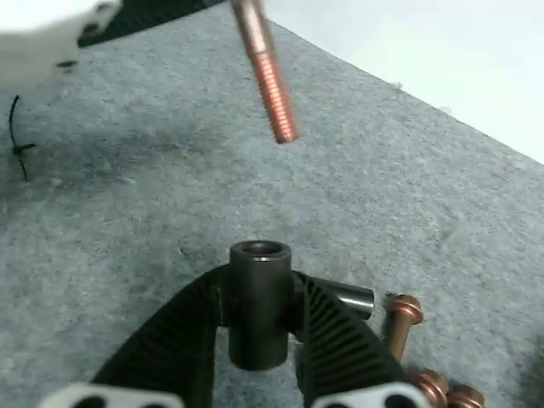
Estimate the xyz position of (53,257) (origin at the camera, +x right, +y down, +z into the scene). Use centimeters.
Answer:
(-12.6, 2.9, 21.2)

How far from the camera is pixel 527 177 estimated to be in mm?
368

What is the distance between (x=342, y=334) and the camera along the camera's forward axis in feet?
0.31

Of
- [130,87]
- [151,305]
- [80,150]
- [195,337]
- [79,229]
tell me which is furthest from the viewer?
[130,87]

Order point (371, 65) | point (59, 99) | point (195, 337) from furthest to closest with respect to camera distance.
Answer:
point (371, 65) → point (59, 99) → point (195, 337)

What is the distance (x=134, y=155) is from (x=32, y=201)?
0.241 feet

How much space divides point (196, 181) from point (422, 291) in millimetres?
170

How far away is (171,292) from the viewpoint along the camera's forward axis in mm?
211

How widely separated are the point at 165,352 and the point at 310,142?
10.90 inches

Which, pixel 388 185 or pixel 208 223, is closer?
pixel 208 223

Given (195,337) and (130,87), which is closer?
(195,337)

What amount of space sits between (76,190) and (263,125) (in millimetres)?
164

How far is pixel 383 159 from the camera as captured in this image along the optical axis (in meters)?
0.34

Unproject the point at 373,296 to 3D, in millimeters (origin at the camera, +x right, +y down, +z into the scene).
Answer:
(52, 52, 217)

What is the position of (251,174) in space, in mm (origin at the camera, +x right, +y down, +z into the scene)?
(-24, -23, 294)

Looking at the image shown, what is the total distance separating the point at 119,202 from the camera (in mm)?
249

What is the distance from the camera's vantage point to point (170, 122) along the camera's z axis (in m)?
0.32

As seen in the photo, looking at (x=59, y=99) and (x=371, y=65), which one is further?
(x=371, y=65)

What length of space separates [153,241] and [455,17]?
36.6 centimetres

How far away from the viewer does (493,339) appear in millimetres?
228

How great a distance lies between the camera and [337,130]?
0.36 metres

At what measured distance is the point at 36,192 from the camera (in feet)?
0.79

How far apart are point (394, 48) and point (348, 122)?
0.439ft
